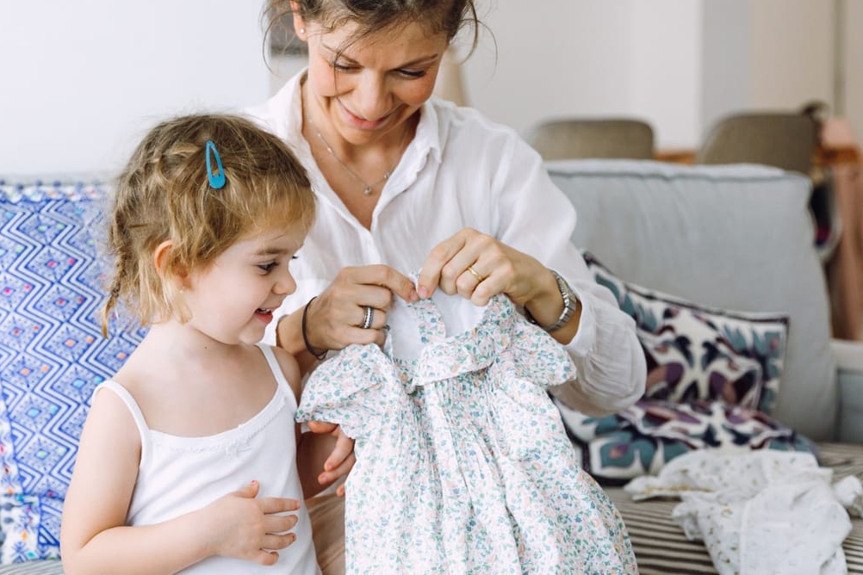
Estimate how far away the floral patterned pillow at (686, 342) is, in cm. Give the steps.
Endpoints: (584, 259), (790, 323)
Physical size ~ 39.4 cm
Size in pixels = sqrt((790 - 584)**2 + (323 - 259)**2) = 216 px
Focal length ~ 1030 px
Depth = focal length * physical size / size in pixels = 1030 * 39.4 / 216 = 187.9 cm
